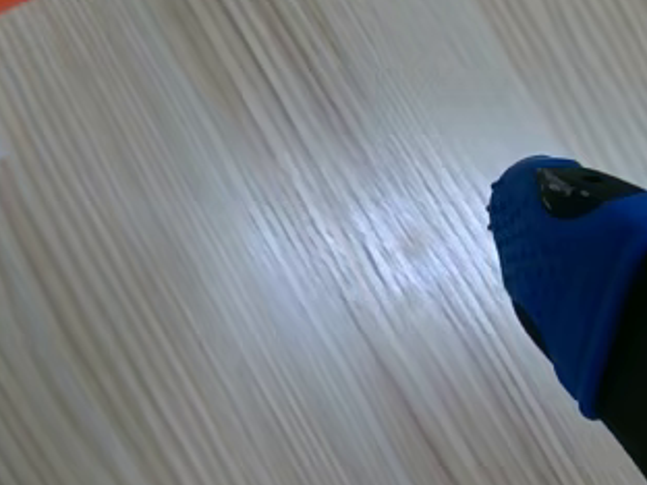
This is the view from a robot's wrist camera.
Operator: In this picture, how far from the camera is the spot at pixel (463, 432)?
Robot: 249 mm.
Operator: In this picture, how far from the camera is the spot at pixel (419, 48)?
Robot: 248 mm.
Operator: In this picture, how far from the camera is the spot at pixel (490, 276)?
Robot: 253 mm.
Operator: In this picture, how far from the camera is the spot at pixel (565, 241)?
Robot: 100 mm.
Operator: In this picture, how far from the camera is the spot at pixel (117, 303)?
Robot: 220 mm.
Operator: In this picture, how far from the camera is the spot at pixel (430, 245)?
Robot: 248 mm.
